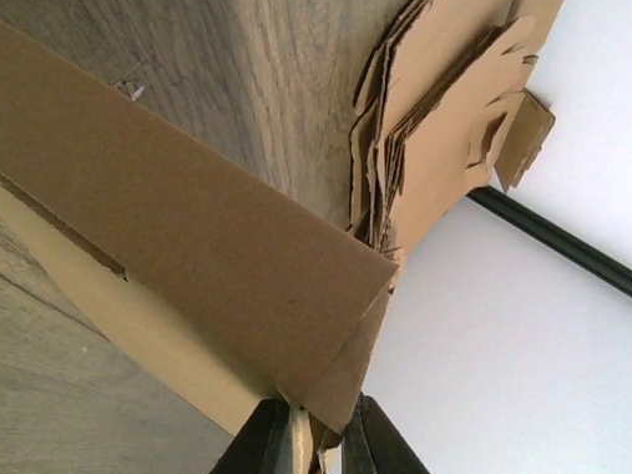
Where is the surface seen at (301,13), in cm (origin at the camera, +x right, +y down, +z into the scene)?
(-0.8, -11.2, 24.6)

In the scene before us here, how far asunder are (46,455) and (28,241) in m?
0.195

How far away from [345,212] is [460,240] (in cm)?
44.2

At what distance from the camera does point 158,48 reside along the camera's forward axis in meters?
0.185

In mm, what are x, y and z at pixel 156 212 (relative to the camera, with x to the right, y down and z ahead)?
(-32, -5, 99)

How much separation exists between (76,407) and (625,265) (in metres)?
0.840

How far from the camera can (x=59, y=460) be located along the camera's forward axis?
0.304 metres

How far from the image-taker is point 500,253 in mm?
863

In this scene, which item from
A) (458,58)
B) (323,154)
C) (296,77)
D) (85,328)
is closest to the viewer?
(85,328)

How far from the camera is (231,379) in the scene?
0.108m

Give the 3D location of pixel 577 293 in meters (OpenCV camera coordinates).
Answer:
(0.445, 0.097, 0.826)

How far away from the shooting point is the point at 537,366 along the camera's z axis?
0.780 metres

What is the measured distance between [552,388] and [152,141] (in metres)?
0.818

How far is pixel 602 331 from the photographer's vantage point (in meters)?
0.798

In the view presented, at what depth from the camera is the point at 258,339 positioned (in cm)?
8.8

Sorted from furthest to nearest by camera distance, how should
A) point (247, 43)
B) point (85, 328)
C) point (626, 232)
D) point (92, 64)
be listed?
1. point (626, 232)
2. point (85, 328)
3. point (247, 43)
4. point (92, 64)

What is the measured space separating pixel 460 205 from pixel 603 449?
45.2 cm

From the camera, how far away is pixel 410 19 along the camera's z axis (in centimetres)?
33.7

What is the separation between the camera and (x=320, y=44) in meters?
0.279

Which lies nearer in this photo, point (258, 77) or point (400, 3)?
point (258, 77)

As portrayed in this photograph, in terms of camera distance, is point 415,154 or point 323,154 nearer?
point 323,154

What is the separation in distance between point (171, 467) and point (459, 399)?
1.498 ft

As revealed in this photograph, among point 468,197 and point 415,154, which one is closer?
point 415,154
